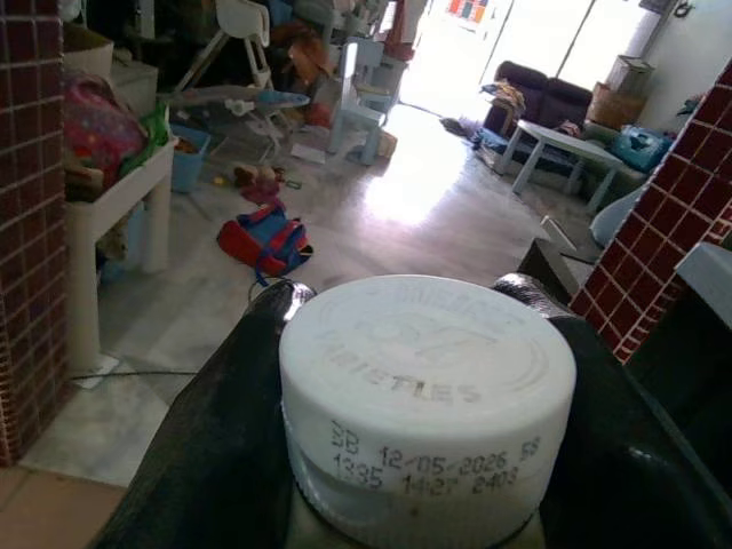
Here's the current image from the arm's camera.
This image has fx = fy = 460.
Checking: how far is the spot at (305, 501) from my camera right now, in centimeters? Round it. 6 cm.
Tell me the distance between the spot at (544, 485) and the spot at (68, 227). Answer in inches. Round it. 36 in.
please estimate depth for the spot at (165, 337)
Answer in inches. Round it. 44 in.
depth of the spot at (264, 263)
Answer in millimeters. 1451 mm.
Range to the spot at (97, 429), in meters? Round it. 0.90 m.
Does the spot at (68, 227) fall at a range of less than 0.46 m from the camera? No.
